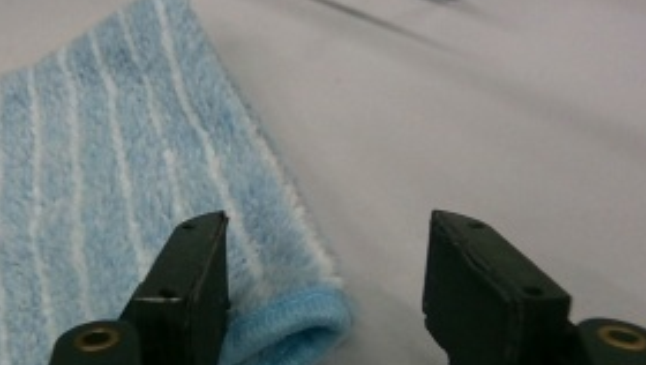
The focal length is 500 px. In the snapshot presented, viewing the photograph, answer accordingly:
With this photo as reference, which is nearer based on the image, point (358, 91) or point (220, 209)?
point (220, 209)

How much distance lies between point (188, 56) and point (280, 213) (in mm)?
75

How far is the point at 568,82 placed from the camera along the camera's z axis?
6.80 inches

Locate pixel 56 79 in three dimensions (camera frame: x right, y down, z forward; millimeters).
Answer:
(-96, -37, 175)

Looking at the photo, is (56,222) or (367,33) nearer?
(56,222)

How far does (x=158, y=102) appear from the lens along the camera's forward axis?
6.35 inches

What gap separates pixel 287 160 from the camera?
0.541 feet

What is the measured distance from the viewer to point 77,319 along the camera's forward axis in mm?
110

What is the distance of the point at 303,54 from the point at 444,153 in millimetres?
70

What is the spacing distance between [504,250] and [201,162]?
8.8 cm

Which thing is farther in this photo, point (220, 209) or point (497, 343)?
point (220, 209)

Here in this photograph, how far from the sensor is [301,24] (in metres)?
0.21

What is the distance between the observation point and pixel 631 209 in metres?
0.14

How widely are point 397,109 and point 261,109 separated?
0.05m

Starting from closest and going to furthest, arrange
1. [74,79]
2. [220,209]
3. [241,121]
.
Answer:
[220,209]
[241,121]
[74,79]

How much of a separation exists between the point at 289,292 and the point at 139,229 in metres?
0.05

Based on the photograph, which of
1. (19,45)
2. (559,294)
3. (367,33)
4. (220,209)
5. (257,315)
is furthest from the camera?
(19,45)

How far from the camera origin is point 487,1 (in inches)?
7.92

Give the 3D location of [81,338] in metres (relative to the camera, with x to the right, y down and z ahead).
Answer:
(-0.031, 0.020, 0.061)

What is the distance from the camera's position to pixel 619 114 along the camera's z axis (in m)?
0.16

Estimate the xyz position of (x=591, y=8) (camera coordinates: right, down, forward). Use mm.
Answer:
(96, -62, 192)

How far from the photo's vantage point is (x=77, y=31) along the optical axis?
0.723 ft

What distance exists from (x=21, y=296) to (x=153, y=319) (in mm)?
76
